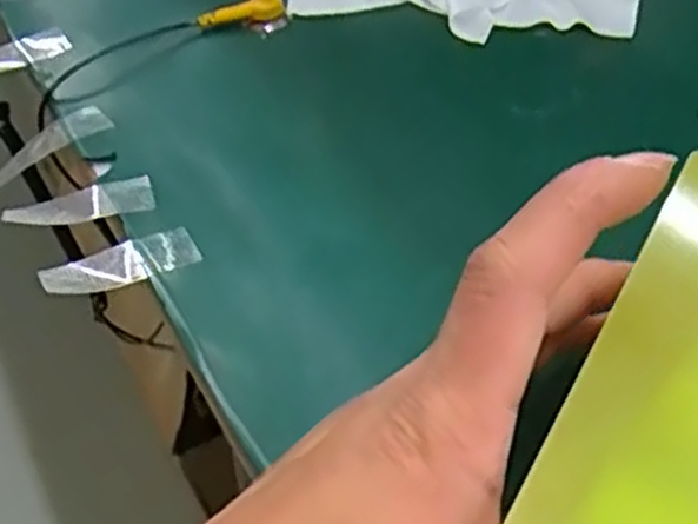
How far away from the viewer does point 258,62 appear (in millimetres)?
432

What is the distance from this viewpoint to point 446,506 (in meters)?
0.19

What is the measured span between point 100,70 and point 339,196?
141 millimetres

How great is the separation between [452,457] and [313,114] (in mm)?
246

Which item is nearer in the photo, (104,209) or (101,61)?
(104,209)

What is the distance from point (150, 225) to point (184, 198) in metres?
0.02

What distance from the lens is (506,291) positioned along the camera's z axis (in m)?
0.20

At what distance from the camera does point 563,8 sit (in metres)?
0.43

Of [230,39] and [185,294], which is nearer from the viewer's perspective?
[185,294]

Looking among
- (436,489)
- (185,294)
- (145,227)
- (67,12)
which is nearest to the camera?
(436,489)

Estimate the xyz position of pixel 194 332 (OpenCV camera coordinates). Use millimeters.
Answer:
(-51, 23, 311)

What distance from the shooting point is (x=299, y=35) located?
0.45m

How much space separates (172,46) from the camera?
0.44 meters

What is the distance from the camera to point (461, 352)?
0.19 m

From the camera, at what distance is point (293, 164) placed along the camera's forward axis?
0.38 meters

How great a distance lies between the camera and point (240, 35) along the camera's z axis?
0.44 metres

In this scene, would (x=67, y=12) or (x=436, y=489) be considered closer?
(x=436, y=489)

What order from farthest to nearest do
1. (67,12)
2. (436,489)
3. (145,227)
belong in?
1. (67,12)
2. (145,227)
3. (436,489)

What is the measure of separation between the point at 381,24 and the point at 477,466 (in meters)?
0.30

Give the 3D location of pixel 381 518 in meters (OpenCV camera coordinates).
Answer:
(0.006, 0.050, 0.184)

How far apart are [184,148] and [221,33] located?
86 mm

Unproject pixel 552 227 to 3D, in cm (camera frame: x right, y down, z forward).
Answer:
(4.3, -0.7, 19.7)

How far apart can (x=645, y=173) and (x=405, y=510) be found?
89mm
